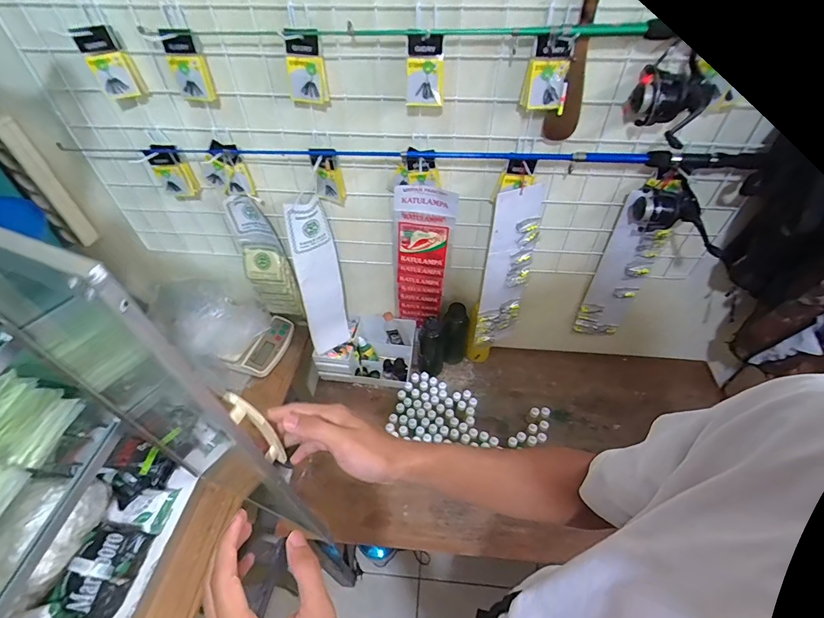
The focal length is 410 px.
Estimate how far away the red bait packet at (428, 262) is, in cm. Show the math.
Opposite edges: (423, 185), (419, 323)
True size ≈ 29.3 cm
Size in the image = √((423 - 419)² + (323 - 185)²) = 138 px
Depth = focal length · true size / size in the image = 410 · 29.3 / 138 = 87.1 cm
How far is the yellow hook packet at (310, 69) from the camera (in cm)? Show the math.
Opposite edges: (301, 33), (312, 104)
True size ≈ 10.7 cm
Size in the image = √((312 - 301)² + (104 - 33)²) = 72 px
Depth = focal length · true size / size in the image = 410 · 10.7 / 72 = 60.9 cm
